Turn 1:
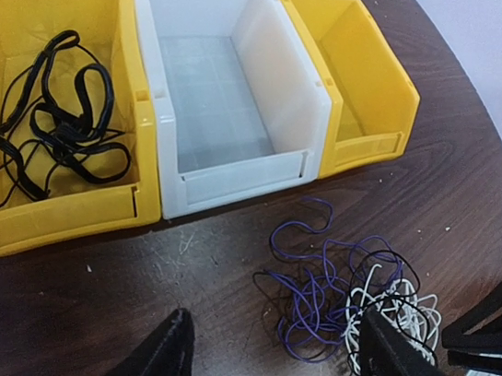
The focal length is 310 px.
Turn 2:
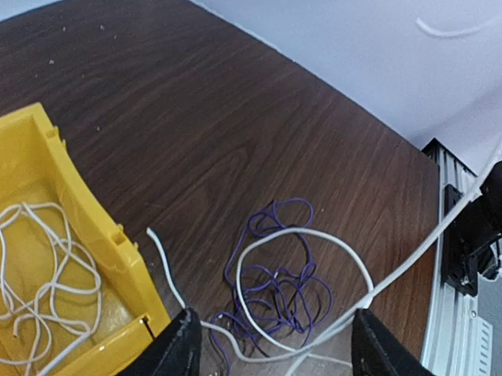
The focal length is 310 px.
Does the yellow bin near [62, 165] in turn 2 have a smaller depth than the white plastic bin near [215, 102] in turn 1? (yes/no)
Yes
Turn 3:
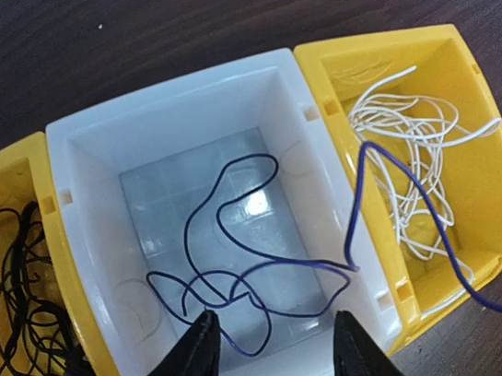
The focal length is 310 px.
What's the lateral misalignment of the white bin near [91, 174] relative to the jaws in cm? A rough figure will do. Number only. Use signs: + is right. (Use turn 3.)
-9
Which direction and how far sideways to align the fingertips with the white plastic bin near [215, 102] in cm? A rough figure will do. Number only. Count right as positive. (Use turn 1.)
-5
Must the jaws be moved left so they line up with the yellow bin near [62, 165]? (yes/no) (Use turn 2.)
Yes
